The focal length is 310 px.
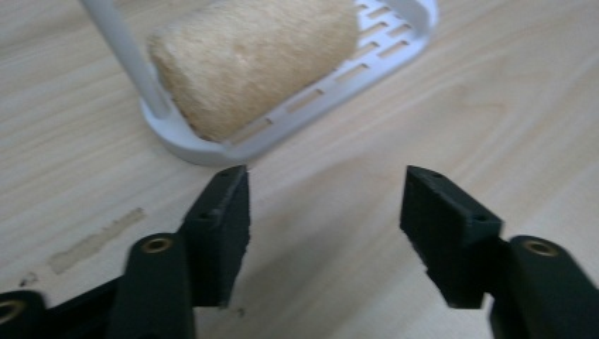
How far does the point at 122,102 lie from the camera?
0.152m

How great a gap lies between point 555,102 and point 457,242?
154 mm

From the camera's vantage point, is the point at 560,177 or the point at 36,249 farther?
the point at 560,177

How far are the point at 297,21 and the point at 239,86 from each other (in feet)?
0.112

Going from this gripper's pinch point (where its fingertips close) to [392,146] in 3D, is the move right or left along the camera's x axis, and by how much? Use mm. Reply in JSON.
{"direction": "right", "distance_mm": 36}

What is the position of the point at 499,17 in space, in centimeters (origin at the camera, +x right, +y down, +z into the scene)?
(12.7, -9.7, 19.3)

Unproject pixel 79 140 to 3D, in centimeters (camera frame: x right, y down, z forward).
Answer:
(-10.3, -1.4, 14.2)

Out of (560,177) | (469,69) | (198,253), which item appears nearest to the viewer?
(198,253)

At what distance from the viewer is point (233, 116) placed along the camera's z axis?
0.110 meters

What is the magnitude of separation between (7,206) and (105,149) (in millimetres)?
44

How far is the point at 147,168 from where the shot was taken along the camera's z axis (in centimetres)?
13.9

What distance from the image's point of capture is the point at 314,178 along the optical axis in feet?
0.466

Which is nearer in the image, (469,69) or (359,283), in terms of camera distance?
(359,283)

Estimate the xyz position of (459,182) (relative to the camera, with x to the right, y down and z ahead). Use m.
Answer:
(0.076, 0.006, 0.146)

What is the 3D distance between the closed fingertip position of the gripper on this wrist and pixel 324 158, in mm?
35

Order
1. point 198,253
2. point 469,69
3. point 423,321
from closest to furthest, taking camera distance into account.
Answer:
point 198,253, point 423,321, point 469,69

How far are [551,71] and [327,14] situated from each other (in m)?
0.149

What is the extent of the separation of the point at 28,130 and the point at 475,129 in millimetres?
219

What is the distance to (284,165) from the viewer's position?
0.471 ft

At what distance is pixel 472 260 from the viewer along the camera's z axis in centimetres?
7.0

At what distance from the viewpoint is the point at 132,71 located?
103 mm

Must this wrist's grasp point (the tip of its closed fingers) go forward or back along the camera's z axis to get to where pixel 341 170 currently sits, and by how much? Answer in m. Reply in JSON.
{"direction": "forward", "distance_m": 0.031}

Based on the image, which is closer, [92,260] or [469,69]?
[92,260]

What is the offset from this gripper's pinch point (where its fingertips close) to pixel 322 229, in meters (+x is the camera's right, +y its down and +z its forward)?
(0.000, 0.018, 0.020)

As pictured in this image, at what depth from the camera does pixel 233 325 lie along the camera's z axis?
11.7cm

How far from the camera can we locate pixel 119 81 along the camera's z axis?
0.513 feet
